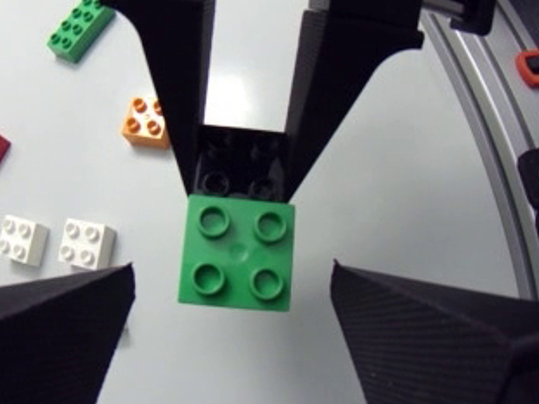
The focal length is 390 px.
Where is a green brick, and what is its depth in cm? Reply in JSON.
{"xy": [238, 245], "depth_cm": 10.8}
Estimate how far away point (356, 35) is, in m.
0.104
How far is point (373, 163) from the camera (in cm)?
26.2
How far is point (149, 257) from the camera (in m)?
0.260
